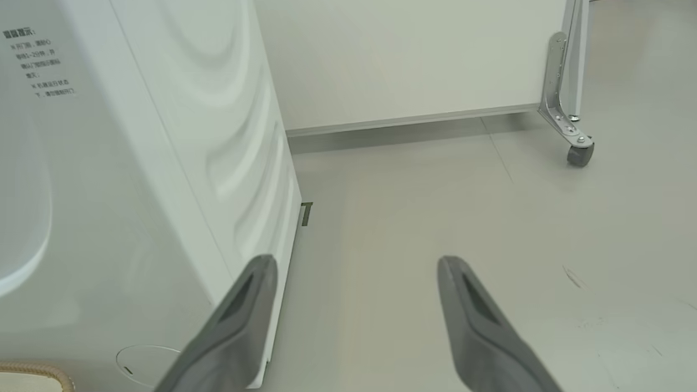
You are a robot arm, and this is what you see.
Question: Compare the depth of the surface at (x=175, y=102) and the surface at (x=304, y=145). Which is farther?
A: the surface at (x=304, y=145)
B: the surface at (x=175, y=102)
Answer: A

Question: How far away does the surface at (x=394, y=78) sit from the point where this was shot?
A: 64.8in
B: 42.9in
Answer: B

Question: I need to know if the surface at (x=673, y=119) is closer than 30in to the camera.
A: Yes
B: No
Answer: B

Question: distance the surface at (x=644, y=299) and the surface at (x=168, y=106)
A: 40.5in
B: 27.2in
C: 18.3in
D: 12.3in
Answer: B

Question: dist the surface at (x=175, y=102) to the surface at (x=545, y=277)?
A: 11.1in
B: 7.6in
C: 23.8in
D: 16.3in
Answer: C

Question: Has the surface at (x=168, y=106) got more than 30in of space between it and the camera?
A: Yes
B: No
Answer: B

